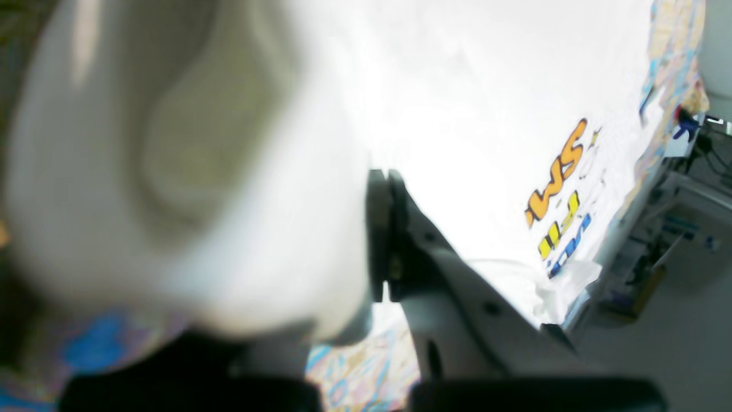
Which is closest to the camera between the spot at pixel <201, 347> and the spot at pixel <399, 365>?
The spot at pixel <201, 347>.
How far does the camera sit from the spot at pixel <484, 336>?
5.8 cm or so.
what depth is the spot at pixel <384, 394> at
Close to 20.0 cm.
